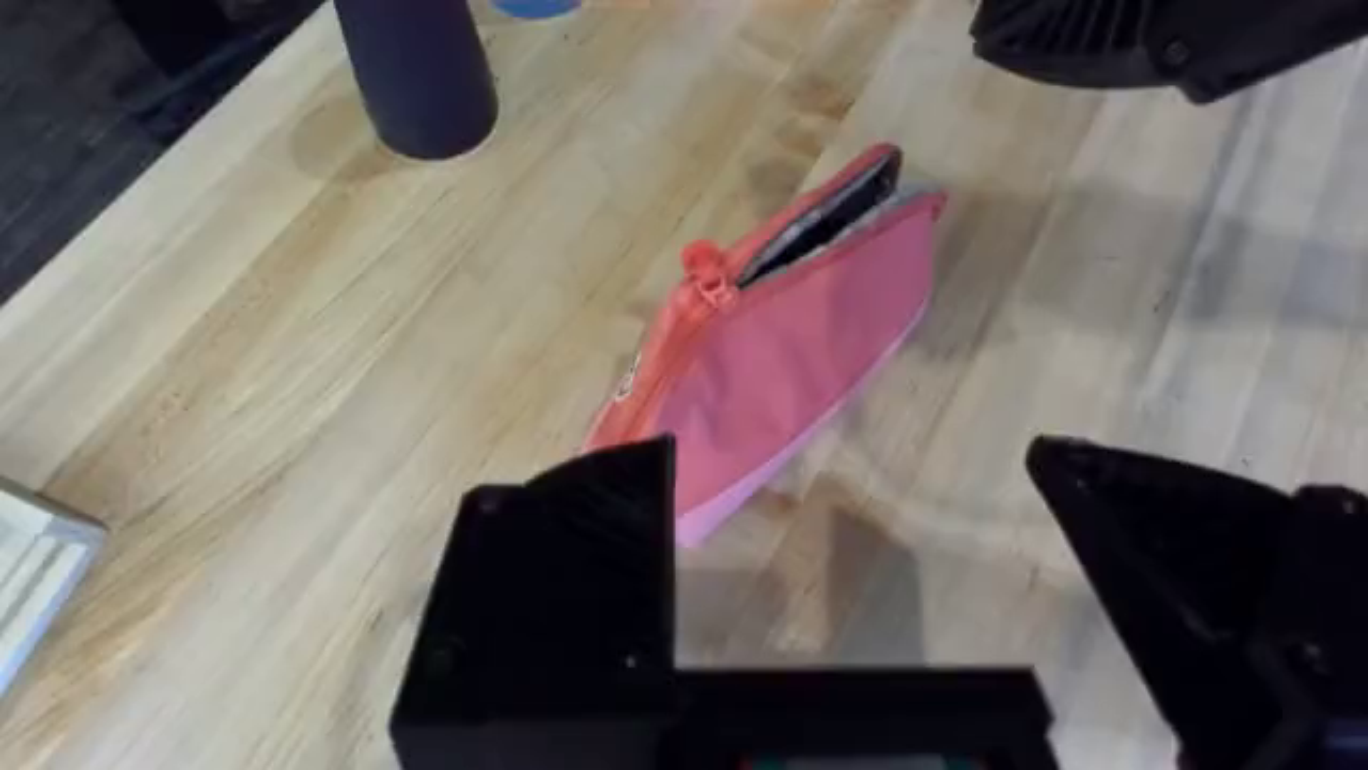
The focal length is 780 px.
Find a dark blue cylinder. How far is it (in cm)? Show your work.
Pixel: (420, 65)
Edge pixels: (361, 88), (484, 53)
Size in pixels = √((484 − 361)² + (88 − 53)²) = 128 px
Actual size ≈ 6.8 cm
Depth = focal length × actual size / size in pixels = 780 × 6.8 / 128 = 41.4 cm
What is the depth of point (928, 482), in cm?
41.0
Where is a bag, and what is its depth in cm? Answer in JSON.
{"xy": [796, 306], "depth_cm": 35.6}
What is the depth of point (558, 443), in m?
0.402
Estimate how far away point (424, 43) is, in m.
0.390
